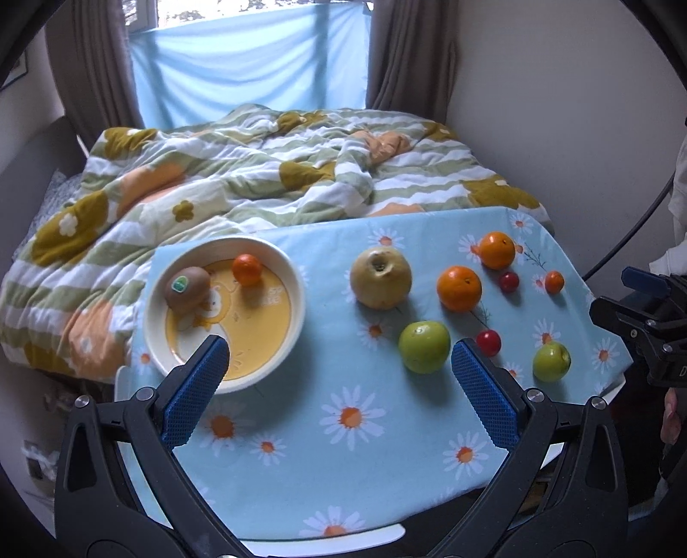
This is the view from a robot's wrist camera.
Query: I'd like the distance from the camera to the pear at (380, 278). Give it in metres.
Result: 0.271 m
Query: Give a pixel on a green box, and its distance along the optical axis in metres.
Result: I don't see the green box anywhere in the frame.
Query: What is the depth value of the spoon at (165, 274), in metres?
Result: I can't spot any spoon.
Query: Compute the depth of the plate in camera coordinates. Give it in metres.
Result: 0.281 m
